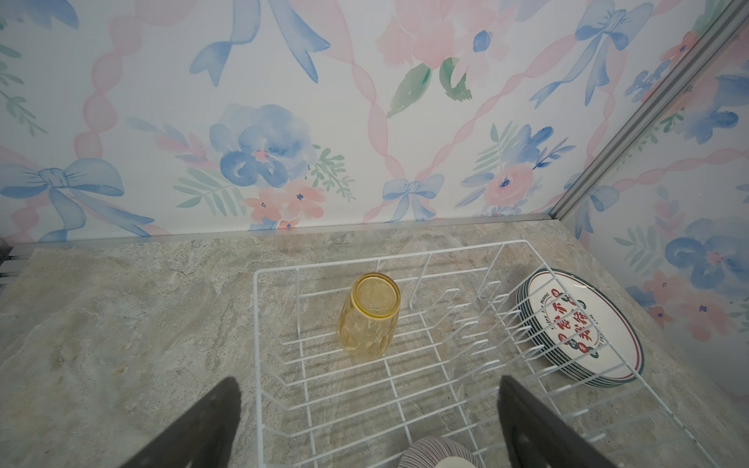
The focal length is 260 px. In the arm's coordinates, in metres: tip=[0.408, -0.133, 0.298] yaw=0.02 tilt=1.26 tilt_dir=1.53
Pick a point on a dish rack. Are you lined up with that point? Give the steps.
Dish rack: at (341, 412)
Where the gripper would land if lowered vertically: below the picture
Gap right in the picture ~ 0.023 m
Gap up in the picture ~ 0.063 m
Picture right, in the arm's axes = (cos(yaw), sin(yaw)) = (cos(0.02), sin(0.02)) = (1.000, 0.020)
Picture up, in the arm's axes = (-sin(yaw), cos(yaw)) = (-0.020, 1.000)
Move = gap right * picture right + gap up * picture up = 0.023 * (1.000, 0.020) + 0.063 * (-0.020, 1.000) = (0.022, 0.063) m
Target = tip + move = (0.408, -0.133) + (0.022, 0.063) = (0.430, -0.070) m
Length of the move = sqrt(0.022**2 + 0.063**2) = 0.067 m
Lined up (within 0.02 m)? 0.067 >= 0.02, so no
